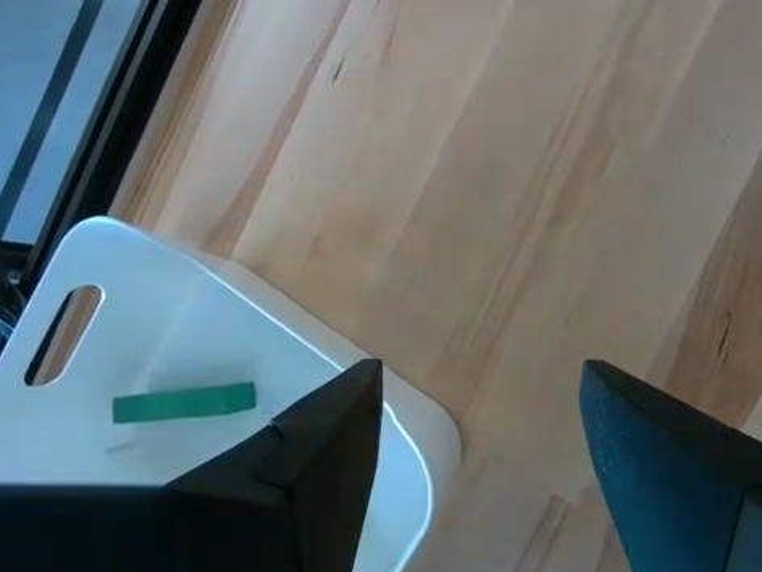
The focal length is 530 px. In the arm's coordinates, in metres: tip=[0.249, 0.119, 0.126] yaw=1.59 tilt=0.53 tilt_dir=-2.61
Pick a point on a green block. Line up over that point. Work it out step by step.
Green block: pixel (186, 403)
Spot straight below the gripper: (550, 367)
Error right in the picture ≈ -0.183 m
Error up in the picture ≈ -0.018 m
Picture right, in the arm's axes = (cos(yaw), sin(yaw)) = (cos(1.59), sin(1.59)) = (-0.019, 1.000)
Picture up, in the arm's axes = (-sin(yaw), cos(yaw)) = (-1.000, -0.019)
Move = error right * picture right + error up * picture up = -0.183 * (-0.019, 1.000) + (-0.018) * (-1.000, -0.019) = (0.021, -0.183) m
Target = tip + move = (0.249, 0.119) + (0.021, -0.183) = (0.270, -0.064) m
Length of the move = sqrt(0.021^2 + (-0.183)^2) = 0.184 m
Lined up before the move (within 0.02 m)? 0.184 >= 0.02, so no
